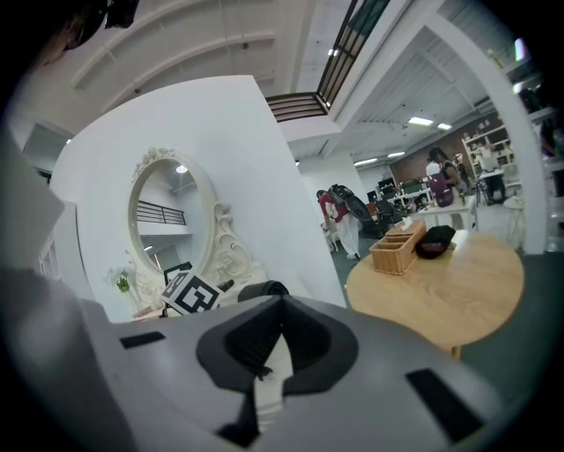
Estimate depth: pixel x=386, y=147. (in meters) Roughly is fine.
3.38 meters.

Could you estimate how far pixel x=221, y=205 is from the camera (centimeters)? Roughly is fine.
51 centimeters.

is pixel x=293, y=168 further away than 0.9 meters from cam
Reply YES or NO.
NO.

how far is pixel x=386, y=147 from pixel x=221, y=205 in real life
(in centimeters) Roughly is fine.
533 centimeters.

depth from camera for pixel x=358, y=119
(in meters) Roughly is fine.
1.86 meters.

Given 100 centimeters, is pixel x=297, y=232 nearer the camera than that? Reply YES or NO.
YES.

